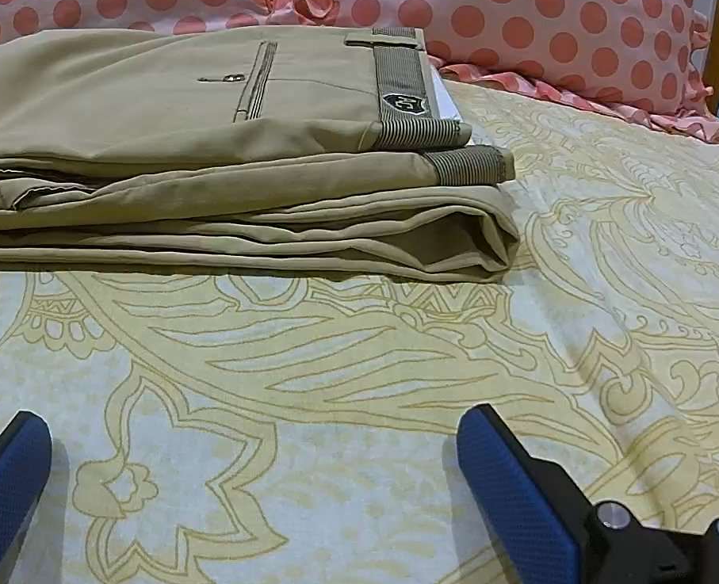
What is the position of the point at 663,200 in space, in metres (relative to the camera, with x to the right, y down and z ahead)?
(0.208, -0.057, 0.277)

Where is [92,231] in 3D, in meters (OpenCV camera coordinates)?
(-0.107, -0.025, 0.175)

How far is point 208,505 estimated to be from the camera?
0.118 metres

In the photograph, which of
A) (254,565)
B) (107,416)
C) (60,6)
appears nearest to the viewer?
(254,565)

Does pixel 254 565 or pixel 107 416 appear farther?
pixel 107 416

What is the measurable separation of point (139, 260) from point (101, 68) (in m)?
0.166

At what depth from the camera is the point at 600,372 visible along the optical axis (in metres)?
0.170

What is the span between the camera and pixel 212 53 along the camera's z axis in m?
0.285

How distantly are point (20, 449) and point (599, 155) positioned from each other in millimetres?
353

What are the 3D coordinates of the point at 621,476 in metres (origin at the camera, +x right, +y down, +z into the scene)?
(0.091, 0.060, 0.139)

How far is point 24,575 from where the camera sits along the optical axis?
0.292 ft

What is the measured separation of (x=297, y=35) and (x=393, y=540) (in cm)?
34.3

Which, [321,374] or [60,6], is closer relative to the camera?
[321,374]

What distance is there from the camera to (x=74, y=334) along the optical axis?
0.150 m

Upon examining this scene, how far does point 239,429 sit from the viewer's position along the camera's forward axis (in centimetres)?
13.8

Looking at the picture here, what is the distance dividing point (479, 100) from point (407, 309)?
242mm

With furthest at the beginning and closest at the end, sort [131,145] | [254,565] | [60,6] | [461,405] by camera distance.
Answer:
[60,6]
[131,145]
[461,405]
[254,565]

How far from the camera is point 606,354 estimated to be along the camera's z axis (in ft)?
0.576

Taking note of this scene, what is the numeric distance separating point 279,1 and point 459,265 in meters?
0.334

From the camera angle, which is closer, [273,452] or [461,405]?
[273,452]

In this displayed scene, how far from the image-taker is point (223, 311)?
0.170 m

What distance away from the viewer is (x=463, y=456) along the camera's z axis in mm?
130

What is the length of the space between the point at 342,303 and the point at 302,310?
1.6cm
